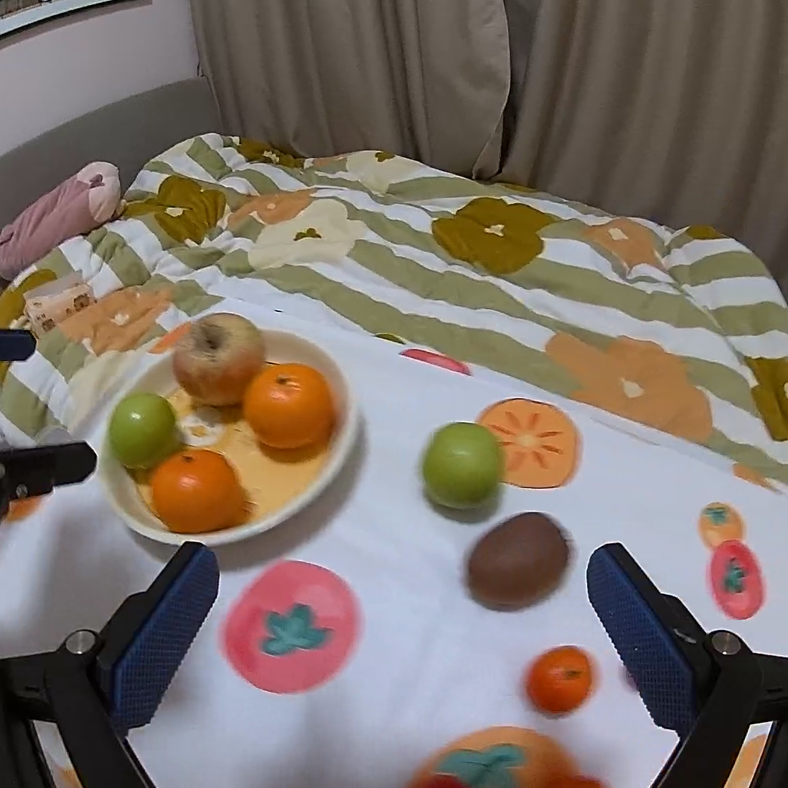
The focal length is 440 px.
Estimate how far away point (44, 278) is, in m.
0.72
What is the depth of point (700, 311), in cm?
64.9
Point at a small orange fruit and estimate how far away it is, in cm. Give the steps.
Location: (288, 405)
Opposite edges: (242, 411), (333, 401)
Apparent size = sqrt((333 - 242)^2 + (411 - 401)^2) = 92 px
True size ≈ 6.2 cm
Distance = focal length * true size / apparent size = 440 * 6.2 / 92 = 29.7 cm
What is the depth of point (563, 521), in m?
0.27
